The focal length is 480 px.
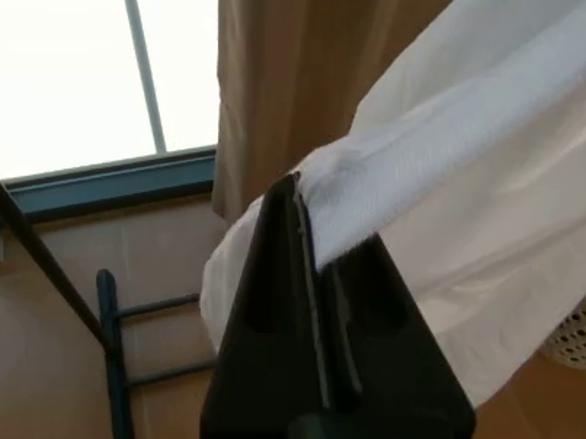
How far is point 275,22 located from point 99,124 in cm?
60.3

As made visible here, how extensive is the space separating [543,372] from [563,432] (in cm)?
13.4

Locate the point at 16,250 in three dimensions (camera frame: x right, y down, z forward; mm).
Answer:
(-691, 79, 1150)

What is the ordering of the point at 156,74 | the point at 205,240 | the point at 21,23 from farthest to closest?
the point at 205,240 > the point at 156,74 > the point at 21,23

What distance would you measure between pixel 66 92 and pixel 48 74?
58 millimetres

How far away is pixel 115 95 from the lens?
1017mm

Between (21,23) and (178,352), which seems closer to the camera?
(21,23)

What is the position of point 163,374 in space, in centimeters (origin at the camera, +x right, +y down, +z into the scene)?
(-29.0, 34.7, 105.1)

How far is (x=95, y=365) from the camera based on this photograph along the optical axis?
1.044 metres

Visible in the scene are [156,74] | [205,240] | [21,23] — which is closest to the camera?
[21,23]

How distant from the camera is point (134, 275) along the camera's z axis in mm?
1157

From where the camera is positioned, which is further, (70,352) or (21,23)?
(70,352)

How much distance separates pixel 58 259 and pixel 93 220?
0.131m

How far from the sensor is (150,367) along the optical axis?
3.482 feet

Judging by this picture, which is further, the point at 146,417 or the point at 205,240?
the point at 205,240

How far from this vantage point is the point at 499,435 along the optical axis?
110.2 cm

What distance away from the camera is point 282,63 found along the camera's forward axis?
2.405 ft

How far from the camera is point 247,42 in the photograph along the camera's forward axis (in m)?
0.648

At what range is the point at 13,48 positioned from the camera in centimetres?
84.4

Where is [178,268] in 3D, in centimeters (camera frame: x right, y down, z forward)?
(-28.9, 12.3, 118.2)

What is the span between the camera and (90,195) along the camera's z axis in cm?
117.6

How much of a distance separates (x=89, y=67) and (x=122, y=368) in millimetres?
654

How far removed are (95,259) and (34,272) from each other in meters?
0.146
